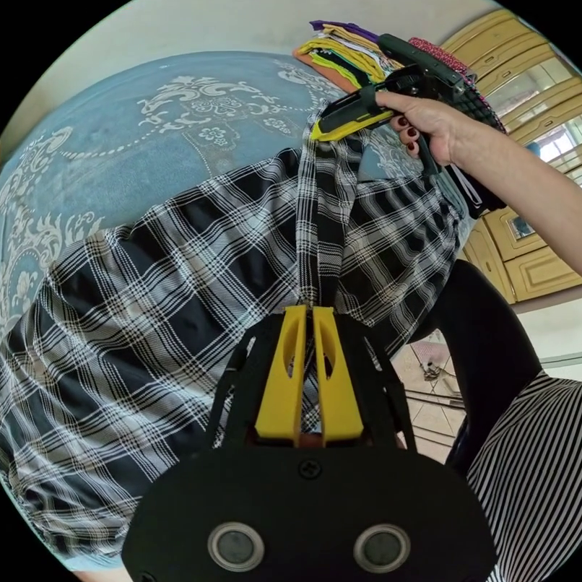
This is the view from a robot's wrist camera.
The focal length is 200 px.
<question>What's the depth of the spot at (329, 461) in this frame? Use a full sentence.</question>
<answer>Measured from the camera, the spot at (329, 461) is 4.2cm away.</answer>
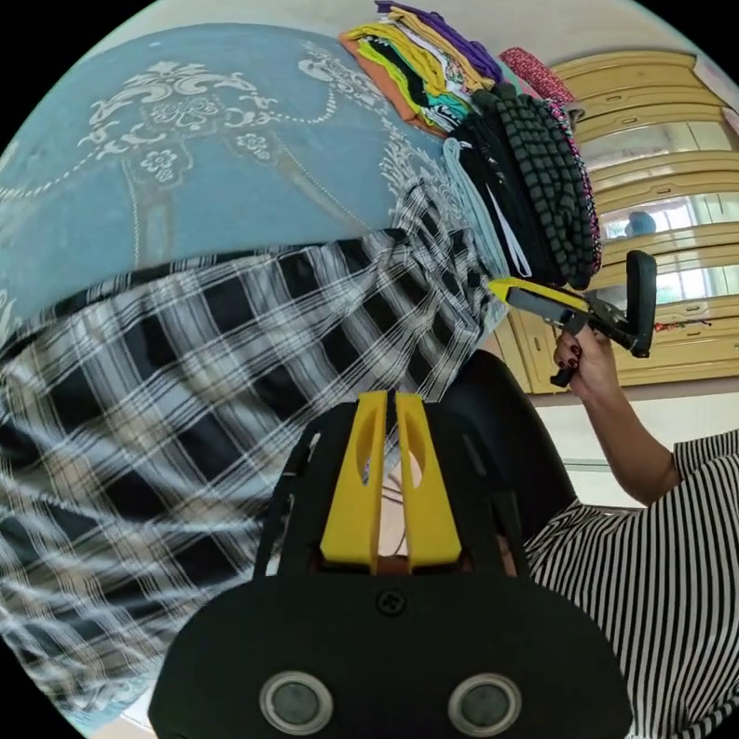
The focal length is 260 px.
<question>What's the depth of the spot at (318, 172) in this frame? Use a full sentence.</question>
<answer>Measured from the camera, the spot at (318, 172) is 29.9cm away.</answer>
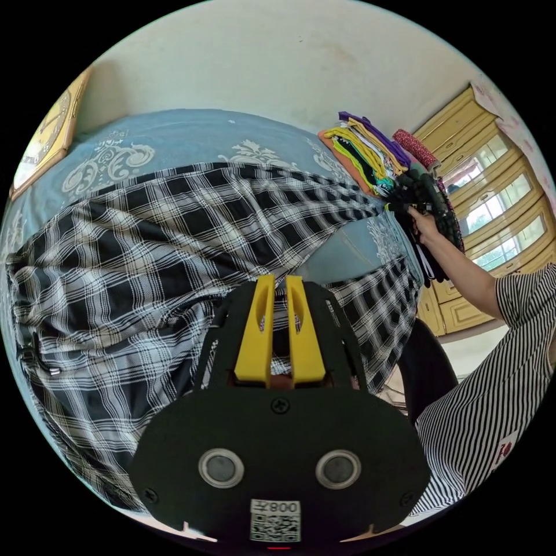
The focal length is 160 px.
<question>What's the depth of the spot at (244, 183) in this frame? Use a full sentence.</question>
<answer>Measured from the camera, the spot at (244, 183) is 34.0cm away.</answer>
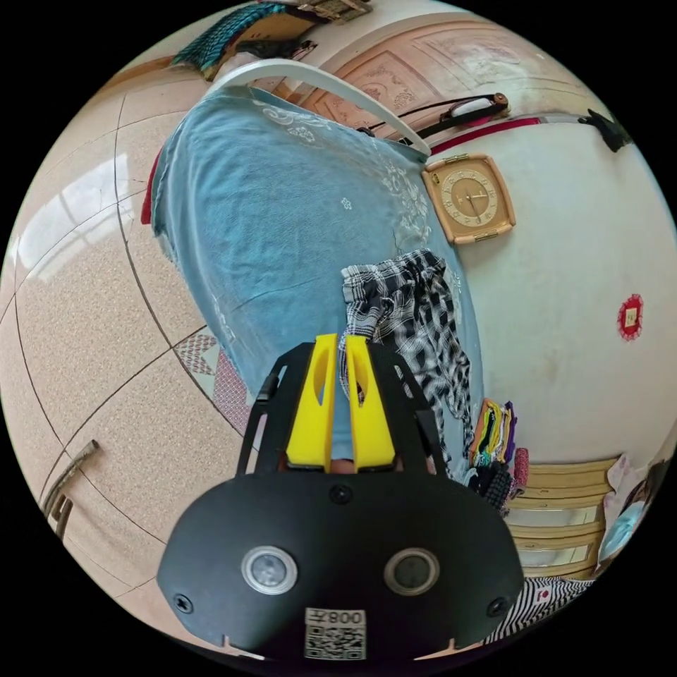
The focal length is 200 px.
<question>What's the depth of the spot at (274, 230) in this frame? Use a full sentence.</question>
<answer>Measured from the camera, the spot at (274, 230) is 24.4cm away.</answer>
